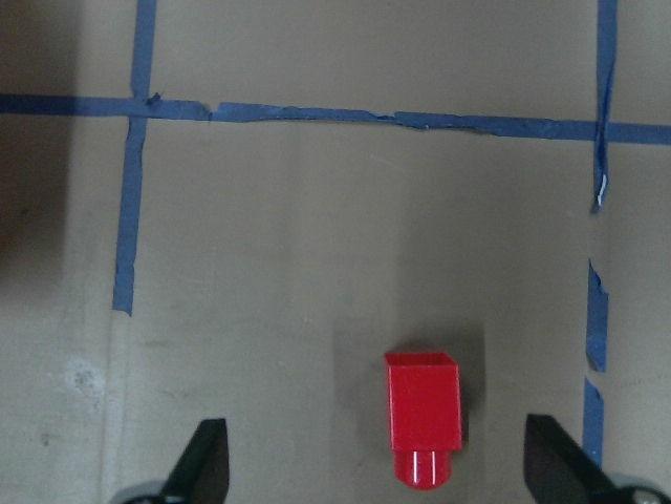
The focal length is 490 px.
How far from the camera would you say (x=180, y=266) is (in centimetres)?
24.9

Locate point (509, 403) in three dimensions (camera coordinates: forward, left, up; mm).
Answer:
(243, -85, -75)

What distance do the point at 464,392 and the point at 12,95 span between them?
0.279m

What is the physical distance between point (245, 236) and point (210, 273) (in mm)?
26

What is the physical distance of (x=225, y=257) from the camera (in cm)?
24.8

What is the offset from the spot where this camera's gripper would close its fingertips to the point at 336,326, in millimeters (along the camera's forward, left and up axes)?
(86, 13, 20)

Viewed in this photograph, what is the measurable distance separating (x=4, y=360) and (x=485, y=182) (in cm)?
26.3

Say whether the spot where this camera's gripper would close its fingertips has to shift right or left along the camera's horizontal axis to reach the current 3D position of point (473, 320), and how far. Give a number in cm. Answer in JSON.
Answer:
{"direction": "right", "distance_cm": 5.6}

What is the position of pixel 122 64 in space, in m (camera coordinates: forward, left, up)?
(0.253, 0.112, 0.097)

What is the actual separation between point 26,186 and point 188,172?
85 mm

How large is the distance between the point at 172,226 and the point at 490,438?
192 mm

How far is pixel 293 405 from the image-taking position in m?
0.245

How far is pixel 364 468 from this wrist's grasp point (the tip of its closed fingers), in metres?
0.097

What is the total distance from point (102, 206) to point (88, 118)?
0.153 feet

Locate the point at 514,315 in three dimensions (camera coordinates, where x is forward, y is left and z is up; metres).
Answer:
(0.244, -0.088, -0.032)

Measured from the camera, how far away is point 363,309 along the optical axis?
0.246 meters

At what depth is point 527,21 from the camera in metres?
0.249

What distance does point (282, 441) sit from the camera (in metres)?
0.245

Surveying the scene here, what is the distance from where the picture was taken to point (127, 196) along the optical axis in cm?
25.0

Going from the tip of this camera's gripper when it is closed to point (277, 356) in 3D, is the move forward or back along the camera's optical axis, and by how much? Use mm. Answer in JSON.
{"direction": "forward", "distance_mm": 86}

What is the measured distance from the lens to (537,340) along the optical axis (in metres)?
0.244

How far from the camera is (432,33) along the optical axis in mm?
250
